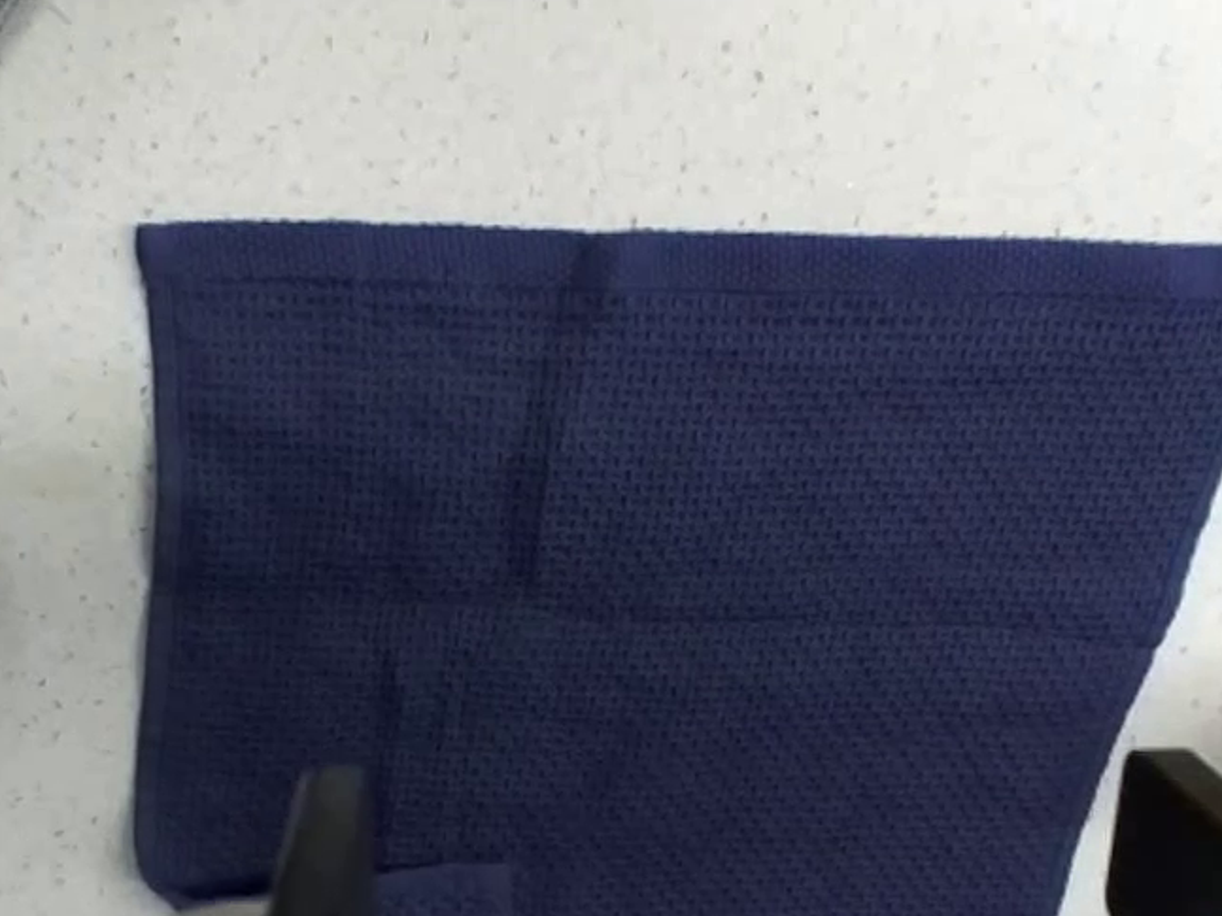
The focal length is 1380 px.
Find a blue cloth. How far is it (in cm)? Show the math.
Position in the image: (677, 529)
Edge pixels: (145, 666), (1135, 690)
Size in the image = √((1135 − 145)² + (690 − 666)²) = 990 px
Actual size ≈ 33.2 cm
Distance from the camera = focal length × actual size / size in the image = 1380 × 33.2 / 990 = 46.3 cm
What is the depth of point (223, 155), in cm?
38.3
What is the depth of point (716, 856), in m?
0.485
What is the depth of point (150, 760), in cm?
45.0
